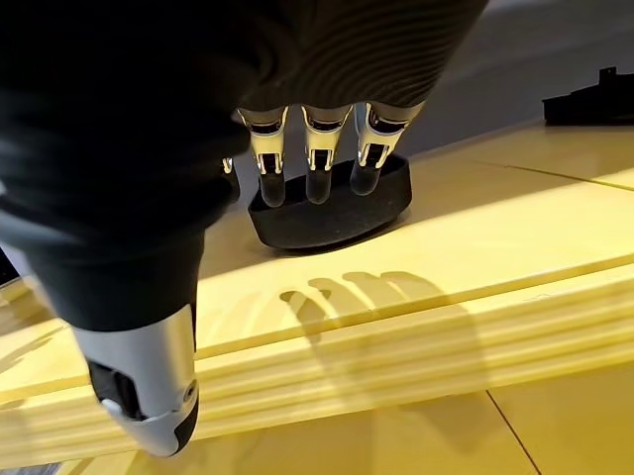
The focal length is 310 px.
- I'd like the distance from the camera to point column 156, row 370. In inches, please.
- ~2.9 inches
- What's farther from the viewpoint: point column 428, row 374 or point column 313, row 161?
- Point column 313, row 161
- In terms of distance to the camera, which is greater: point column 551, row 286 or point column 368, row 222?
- Point column 368, row 222
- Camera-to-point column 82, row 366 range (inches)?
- ~7.1 inches
